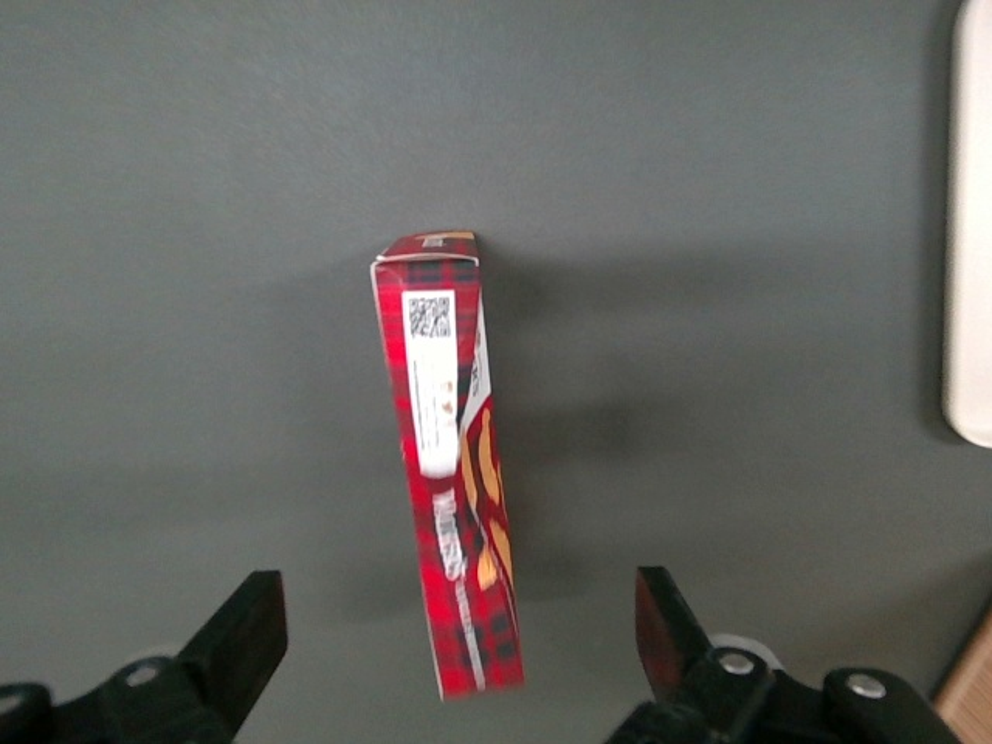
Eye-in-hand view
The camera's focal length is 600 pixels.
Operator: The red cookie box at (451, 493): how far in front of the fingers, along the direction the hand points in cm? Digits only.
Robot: 8.3
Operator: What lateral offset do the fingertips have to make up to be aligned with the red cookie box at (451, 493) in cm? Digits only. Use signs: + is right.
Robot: -0.7
